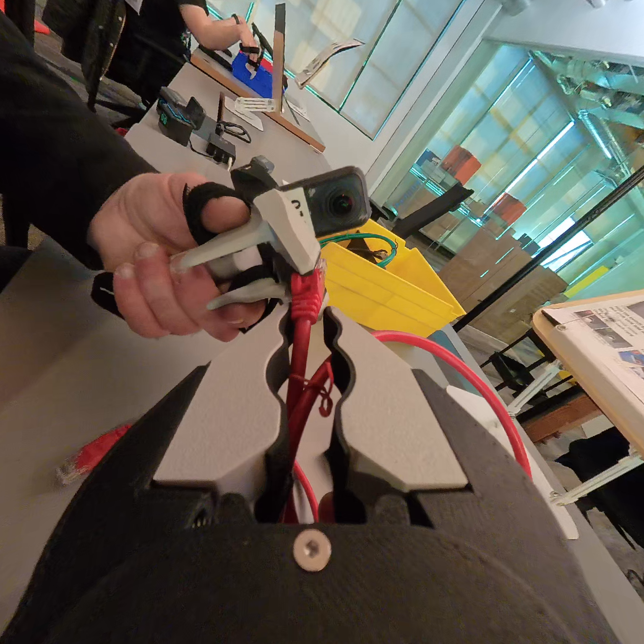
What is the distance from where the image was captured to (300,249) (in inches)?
4.90

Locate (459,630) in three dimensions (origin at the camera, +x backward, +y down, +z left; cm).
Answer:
(-4.0, 4.2, -1.8)

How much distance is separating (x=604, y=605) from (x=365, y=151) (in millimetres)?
5711

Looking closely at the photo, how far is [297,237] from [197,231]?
2.62 inches

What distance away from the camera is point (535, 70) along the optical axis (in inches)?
181.24

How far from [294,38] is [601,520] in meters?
5.933

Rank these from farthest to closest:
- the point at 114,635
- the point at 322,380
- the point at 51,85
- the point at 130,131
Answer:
the point at 130,131, the point at 51,85, the point at 322,380, the point at 114,635

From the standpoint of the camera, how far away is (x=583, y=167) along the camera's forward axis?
17.036ft

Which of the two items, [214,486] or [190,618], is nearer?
[190,618]

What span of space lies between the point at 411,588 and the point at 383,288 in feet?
1.377

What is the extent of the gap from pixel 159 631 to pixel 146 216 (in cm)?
21.2

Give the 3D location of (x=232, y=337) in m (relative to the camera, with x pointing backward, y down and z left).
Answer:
(-0.200, 0.011, 0.060)

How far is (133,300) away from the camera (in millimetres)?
180

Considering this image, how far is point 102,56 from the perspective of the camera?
57.48 inches

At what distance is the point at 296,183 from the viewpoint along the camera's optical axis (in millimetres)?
245

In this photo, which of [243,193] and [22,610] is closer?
[22,610]

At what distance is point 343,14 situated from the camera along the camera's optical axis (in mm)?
4110

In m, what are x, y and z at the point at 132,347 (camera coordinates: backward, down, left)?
(-0.243, 0.021, 0.155)

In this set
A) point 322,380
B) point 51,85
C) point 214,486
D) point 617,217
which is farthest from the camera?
point 617,217

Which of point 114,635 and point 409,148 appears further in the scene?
point 409,148

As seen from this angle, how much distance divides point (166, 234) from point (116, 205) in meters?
0.043

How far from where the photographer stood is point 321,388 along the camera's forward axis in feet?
0.382

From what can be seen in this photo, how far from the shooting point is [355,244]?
0.595 metres
